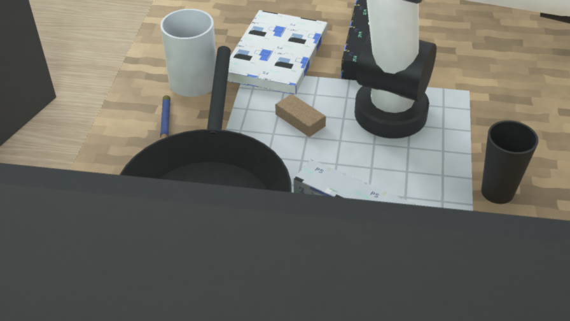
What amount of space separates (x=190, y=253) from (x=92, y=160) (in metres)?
0.605

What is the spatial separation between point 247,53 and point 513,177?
49.9 cm

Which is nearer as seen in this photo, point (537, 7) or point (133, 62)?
point (537, 7)

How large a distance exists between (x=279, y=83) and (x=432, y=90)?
0.250m

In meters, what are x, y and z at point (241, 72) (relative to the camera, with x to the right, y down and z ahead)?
(-0.072, -0.145, 1.232)

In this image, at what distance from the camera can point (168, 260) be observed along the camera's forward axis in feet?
1.856

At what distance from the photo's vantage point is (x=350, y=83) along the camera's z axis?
1242 mm

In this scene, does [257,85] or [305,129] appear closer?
[305,129]

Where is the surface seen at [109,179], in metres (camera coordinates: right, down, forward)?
(-0.125, 0.013, 0.534)

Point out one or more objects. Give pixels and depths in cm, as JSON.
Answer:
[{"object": "marker", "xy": [165, 116], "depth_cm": 116.7}, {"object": "box", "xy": [300, 115], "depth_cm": 115.0}, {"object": "cup", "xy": [506, 163], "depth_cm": 98.4}, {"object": "book", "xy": [276, 51], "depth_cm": 127.2}]

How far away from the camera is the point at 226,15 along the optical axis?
1388 millimetres

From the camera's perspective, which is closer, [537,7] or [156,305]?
[156,305]

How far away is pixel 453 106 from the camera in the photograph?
1.197 m

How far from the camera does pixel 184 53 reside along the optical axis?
1.161 meters

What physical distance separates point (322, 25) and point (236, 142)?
1.137 feet

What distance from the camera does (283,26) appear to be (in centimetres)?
132.6

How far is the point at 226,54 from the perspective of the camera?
1.182m

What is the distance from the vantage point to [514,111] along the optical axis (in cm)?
118.9
